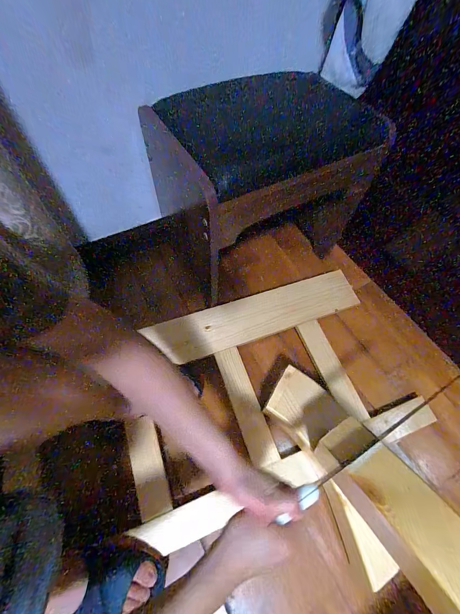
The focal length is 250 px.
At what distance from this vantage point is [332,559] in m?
0.453

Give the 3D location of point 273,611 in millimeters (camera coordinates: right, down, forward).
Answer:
(74, 516, 430)

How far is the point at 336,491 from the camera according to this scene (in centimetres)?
45.3

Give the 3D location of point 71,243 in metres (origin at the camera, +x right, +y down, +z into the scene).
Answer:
(-0.308, -0.124, 0.494)

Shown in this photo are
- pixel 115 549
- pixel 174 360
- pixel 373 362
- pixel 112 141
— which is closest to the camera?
pixel 112 141

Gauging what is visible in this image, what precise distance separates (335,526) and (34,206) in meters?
0.788

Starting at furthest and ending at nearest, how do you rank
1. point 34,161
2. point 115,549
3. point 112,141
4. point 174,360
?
point 174,360, point 115,549, point 34,161, point 112,141

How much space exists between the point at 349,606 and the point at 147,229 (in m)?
0.752

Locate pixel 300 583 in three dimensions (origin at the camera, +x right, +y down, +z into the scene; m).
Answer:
(0.124, 0.486, 0.446)

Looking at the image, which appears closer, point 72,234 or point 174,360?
point 72,234

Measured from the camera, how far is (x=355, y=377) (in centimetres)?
67.9

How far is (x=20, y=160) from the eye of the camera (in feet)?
1.263

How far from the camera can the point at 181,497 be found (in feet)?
1.636

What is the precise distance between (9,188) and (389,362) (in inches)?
34.69

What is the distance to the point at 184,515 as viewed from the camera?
0.470 metres

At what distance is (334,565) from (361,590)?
0.047 m

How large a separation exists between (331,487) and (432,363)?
0.393 m

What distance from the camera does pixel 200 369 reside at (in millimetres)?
600

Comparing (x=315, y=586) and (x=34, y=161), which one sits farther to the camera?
(x=315, y=586)

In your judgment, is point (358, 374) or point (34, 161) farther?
point (358, 374)

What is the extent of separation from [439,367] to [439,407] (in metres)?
0.094

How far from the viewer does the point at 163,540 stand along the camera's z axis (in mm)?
447

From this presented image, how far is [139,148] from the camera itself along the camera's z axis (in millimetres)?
323
